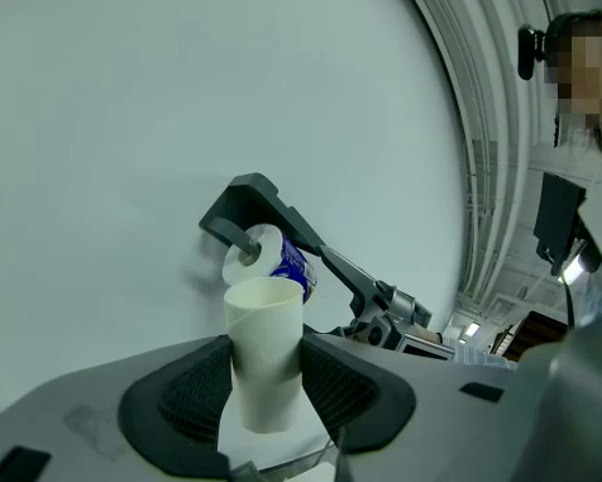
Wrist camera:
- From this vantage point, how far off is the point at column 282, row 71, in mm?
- 288 mm, roughly.
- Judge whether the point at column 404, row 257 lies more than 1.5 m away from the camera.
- no
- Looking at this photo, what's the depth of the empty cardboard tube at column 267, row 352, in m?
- Estimated at 0.10 m.
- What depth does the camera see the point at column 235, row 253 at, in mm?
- Roughly 240 mm.
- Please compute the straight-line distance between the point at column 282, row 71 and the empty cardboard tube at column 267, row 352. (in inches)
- My estimate is 17 in.
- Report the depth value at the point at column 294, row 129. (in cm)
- 33 cm, roughly.
